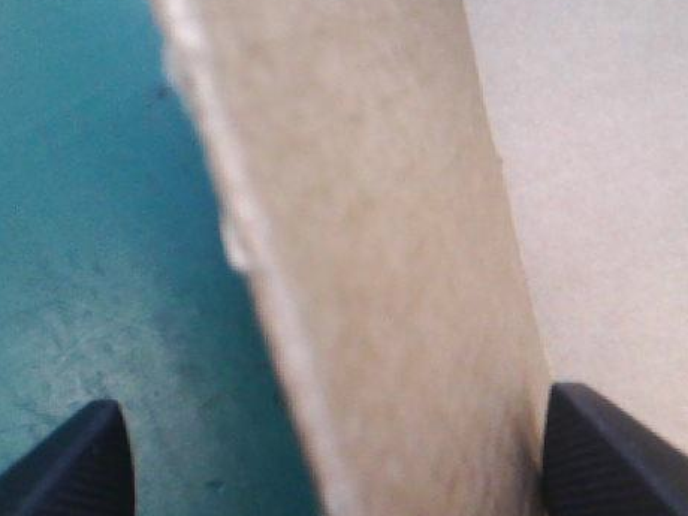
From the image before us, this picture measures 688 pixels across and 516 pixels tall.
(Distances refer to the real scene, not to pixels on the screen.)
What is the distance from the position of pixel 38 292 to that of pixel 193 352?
0.125 feet

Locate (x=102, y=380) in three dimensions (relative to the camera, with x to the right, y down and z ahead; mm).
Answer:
(-57, 29, 174)

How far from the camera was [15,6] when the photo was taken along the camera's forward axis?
158mm

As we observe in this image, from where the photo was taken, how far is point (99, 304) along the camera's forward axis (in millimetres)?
171

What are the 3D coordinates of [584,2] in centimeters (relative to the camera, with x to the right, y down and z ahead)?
(4.9, -5.2, 15.2)

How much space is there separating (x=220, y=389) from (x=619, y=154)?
103 mm

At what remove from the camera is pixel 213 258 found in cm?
16.8

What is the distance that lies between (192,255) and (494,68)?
0.078 metres

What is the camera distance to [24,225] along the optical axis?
16.7 centimetres

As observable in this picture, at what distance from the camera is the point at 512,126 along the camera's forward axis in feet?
0.513

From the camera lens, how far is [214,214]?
16.6 centimetres

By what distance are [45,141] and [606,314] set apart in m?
0.129

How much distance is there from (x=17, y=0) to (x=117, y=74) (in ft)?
0.084

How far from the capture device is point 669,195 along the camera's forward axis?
159 mm

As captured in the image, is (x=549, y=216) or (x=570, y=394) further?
(x=549, y=216)

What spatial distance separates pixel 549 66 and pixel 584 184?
0.026m

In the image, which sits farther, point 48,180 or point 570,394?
point 48,180

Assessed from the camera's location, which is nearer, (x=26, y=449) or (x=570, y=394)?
(x=570, y=394)

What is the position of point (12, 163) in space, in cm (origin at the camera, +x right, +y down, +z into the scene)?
(-7.4, -2.1, 16.4)

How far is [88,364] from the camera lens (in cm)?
17.3

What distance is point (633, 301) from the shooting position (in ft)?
0.537
